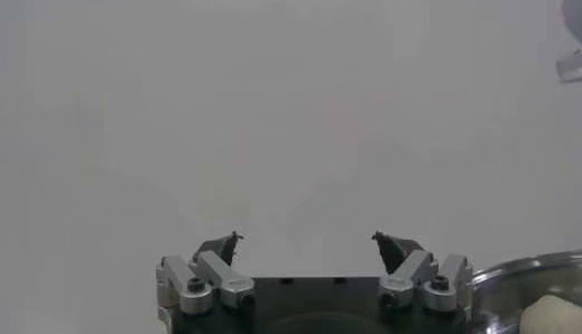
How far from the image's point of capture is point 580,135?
625mm

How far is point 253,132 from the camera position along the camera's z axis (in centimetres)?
65.7

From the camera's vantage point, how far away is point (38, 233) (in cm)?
67.2

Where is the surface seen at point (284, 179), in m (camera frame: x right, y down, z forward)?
(-0.012, 0.022, 0.655)

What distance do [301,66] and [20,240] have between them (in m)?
0.605

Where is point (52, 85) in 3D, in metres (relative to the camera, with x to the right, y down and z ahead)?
(-0.440, -0.150, 0.666)

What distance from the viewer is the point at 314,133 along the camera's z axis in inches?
25.68

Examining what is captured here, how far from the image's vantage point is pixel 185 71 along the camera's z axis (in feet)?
2.161

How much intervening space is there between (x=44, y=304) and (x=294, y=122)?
0.565 metres

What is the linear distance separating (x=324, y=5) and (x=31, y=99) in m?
0.563

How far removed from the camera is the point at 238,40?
65.4cm

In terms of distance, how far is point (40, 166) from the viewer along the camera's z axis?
2.199ft

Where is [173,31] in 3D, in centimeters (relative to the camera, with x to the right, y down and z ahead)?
(-21.3, -24.5, 65.7)

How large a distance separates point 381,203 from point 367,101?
180 mm

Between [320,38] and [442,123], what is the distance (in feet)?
0.857

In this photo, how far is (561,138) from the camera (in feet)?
2.057

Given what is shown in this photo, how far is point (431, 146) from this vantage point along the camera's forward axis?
0.642 m

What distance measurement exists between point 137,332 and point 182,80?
46.2cm
